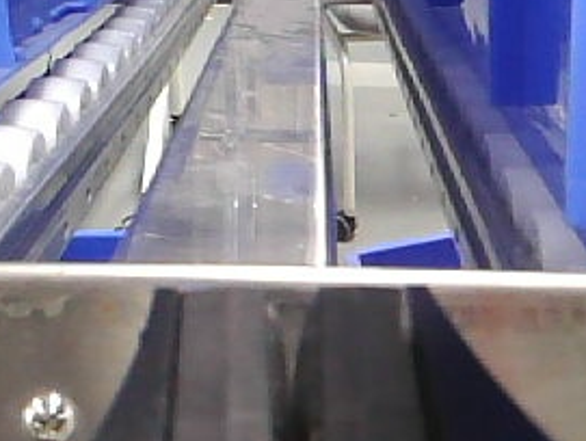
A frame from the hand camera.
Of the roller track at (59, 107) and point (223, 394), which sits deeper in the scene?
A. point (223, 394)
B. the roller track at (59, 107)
B
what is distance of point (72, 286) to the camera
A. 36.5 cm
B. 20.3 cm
B
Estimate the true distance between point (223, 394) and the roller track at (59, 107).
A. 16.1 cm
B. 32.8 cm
B
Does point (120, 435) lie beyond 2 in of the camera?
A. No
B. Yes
B
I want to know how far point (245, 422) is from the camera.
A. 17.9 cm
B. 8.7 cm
B
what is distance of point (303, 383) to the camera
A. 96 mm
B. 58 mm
A
